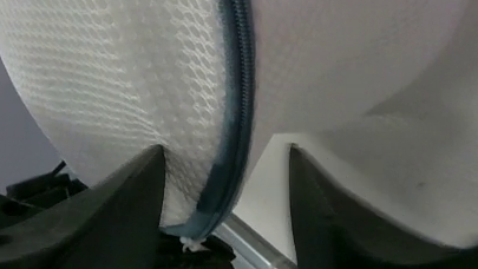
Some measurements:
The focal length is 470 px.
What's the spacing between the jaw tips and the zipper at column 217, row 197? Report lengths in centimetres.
1.7 centimetres.
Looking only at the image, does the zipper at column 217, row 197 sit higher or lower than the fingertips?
Lower.
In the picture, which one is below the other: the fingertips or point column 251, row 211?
Point column 251, row 211.
